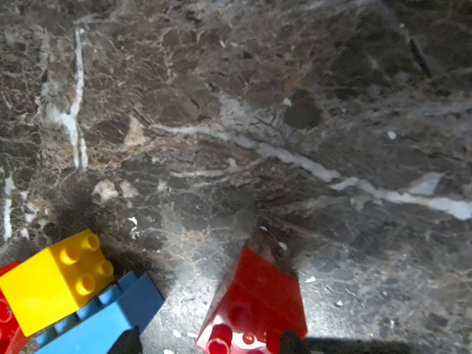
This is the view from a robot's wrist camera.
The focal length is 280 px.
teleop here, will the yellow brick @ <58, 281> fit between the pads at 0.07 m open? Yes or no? Yes.
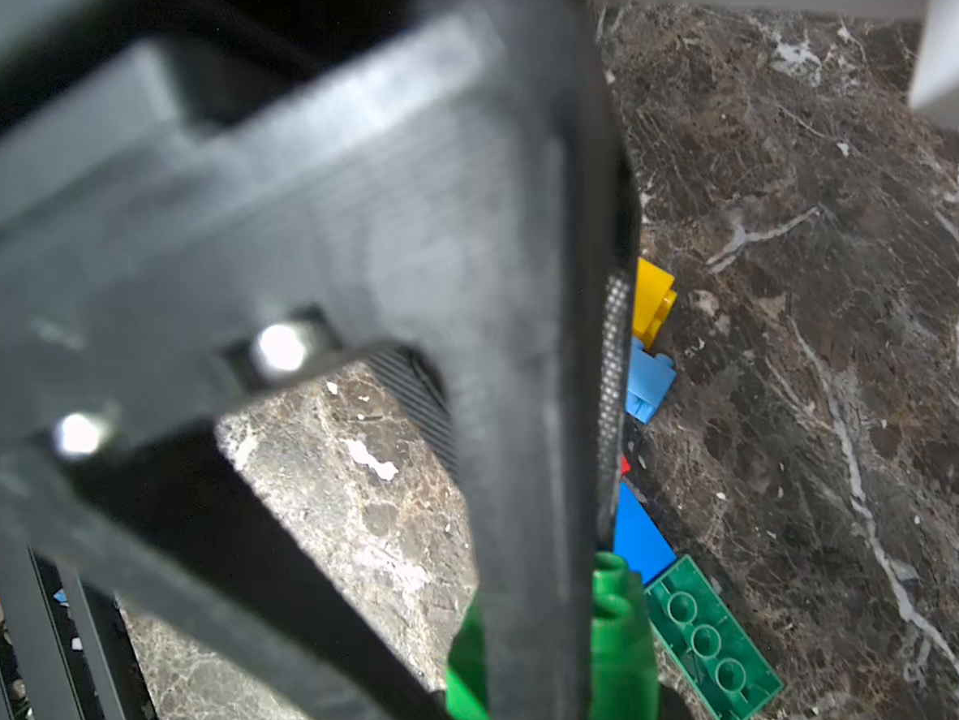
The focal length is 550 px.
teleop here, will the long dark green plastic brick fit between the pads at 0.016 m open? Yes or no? No.
